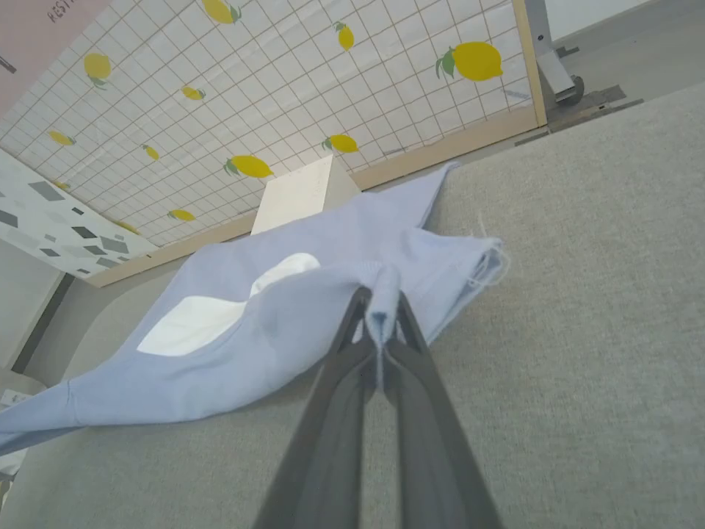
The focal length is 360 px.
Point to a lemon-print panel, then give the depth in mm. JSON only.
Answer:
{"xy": [308, 89], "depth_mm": 699}

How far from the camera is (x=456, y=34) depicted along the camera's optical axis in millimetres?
585

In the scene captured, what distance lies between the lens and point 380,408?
8.43 inches

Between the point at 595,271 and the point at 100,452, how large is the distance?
17.40 inches

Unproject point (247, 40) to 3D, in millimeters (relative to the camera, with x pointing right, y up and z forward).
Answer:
(-182, 392, 636)

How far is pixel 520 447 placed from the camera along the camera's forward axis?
6.73 inches

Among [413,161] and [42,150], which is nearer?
[413,161]

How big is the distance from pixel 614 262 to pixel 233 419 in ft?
0.906

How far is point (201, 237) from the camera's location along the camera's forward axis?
3.729 ft

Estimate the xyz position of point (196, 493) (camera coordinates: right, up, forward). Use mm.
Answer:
(-110, -163, 259)

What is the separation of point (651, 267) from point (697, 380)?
0.199 feet

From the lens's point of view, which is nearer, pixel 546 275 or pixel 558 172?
pixel 546 275

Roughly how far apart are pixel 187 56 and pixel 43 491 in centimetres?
68.8

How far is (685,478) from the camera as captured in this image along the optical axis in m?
0.135

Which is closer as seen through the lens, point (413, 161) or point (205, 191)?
point (413, 161)

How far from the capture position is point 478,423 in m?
0.186

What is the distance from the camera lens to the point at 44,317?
161.7cm

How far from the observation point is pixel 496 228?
248mm
